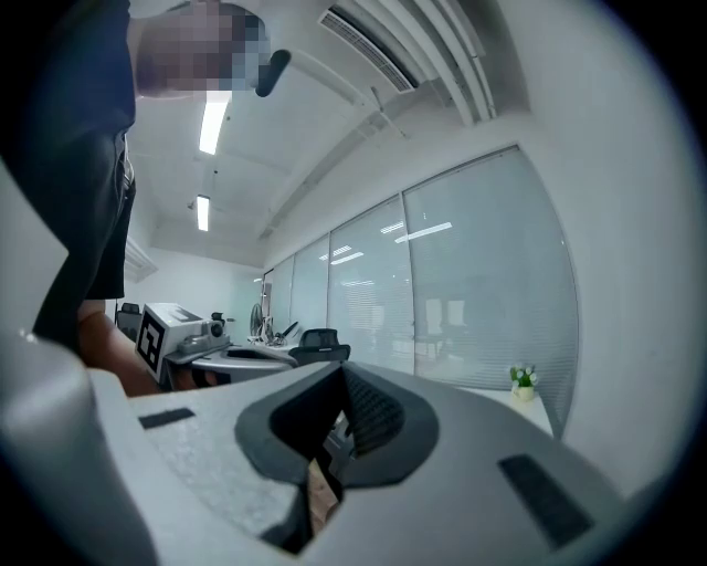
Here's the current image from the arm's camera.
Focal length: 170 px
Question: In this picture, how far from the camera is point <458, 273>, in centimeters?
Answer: 102.7 cm or so.

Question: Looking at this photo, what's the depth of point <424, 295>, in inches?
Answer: Roughly 46.9 in.

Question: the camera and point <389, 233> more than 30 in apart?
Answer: yes

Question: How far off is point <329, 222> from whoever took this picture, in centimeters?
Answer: 225.8 cm from the camera.

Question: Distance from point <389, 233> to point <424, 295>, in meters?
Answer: 0.673 m

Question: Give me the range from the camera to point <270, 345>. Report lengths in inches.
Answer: It's 85.9 in away.

